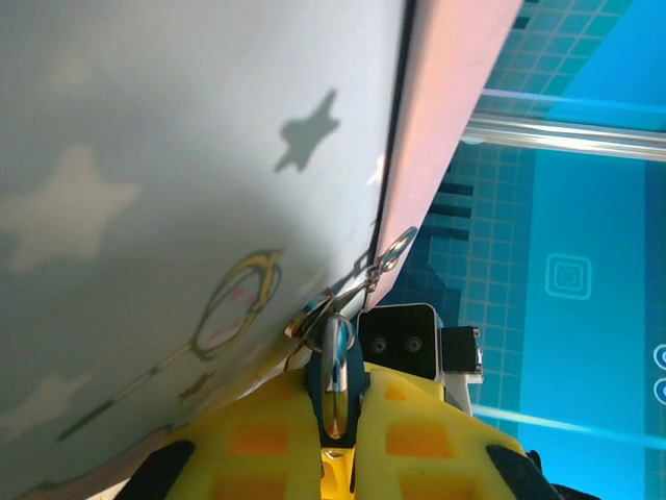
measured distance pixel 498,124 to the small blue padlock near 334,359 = 30.9 in.
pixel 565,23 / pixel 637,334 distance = 19.8 in.
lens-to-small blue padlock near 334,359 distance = 2.8 in.
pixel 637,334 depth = 26.3 in.
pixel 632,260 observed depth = 27.4 in.
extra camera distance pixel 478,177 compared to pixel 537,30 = 7.9 in.
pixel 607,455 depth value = 24.8 in.
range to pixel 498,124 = 29.5 in.
